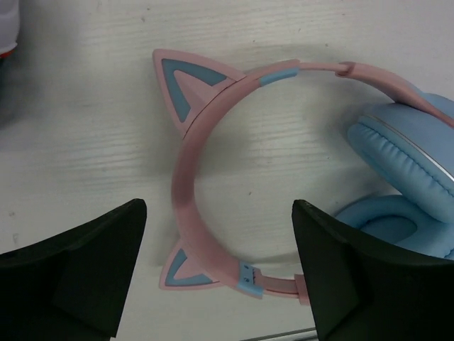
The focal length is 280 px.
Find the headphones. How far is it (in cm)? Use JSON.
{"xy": [404, 138], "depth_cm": 15.2}
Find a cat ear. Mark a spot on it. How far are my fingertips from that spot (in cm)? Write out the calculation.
Where the fingertips would meet: at (217, 204), depth ≈ 14.9 cm
Cat ear: at (191, 79), depth ≈ 16.0 cm
Ahead = object depth - fingertip depth = 16.0 - 14.9 = 1.1 cm
Right of the fingertips ≈ -1.6 cm
Down from the fingertips ≈ -7.1 cm
Straight-line distance = √(ahead² + right² + down²) = √(1.1² + (-1.6)² + (-7.1)²) = 7.4 cm
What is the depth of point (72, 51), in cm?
17.0
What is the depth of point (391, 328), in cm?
6.5
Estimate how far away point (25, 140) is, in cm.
18.4
